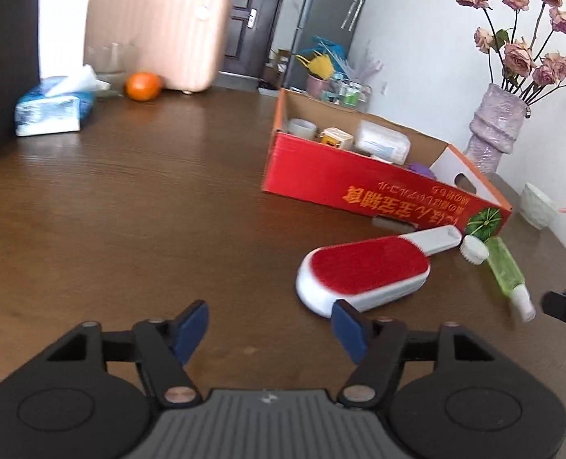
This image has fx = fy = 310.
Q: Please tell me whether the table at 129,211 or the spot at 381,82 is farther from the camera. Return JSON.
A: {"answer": "spot at 381,82"}
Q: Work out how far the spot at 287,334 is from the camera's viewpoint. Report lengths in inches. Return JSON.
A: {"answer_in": 7.7}
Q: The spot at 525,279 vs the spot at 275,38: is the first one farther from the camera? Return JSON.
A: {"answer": false}
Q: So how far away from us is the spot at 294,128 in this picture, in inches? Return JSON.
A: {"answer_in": 18.1}
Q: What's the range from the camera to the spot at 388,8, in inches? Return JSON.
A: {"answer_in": 71.1}
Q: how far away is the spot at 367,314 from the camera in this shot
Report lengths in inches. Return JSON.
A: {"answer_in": 8.8}
